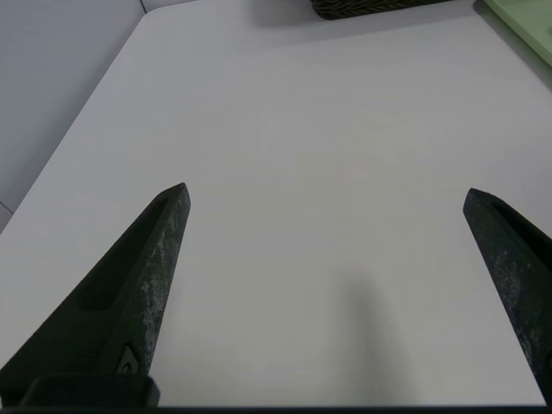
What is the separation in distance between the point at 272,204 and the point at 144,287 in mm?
158

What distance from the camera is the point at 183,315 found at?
199 millimetres

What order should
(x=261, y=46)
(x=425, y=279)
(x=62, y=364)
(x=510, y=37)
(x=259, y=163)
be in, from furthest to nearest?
1. (x=261, y=46)
2. (x=510, y=37)
3. (x=259, y=163)
4. (x=425, y=279)
5. (x=62, y=364)

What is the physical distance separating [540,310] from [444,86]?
0.255 metres

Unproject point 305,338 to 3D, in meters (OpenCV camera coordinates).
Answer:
(0.014, 0.063, 0.177)

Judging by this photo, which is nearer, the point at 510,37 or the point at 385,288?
the point at 385,288

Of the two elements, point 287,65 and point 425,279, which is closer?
point 425,279

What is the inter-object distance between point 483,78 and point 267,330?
0.262 metres

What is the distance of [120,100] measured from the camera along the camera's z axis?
383 mm

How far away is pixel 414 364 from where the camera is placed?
0.519 ft

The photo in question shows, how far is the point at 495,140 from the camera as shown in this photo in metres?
0.241

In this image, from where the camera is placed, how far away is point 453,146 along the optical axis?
244 millimetres

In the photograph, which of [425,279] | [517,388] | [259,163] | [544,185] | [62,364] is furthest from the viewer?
[259,163]

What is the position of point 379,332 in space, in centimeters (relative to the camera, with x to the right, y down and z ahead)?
(4.9, 5.9, 17.1)

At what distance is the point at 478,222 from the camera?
112 millimetres

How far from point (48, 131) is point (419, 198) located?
0.334 m

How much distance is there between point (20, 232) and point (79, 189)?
49 millimetres

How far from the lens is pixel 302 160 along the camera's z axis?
0.869 feet

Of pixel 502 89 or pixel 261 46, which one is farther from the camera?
pixel 261 46

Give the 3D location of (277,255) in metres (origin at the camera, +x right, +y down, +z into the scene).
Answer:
(0.001, 0.028, 0.213)

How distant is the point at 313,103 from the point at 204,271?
0.566 ft

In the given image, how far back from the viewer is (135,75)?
41.7 centimetres

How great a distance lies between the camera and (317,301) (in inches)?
7.42
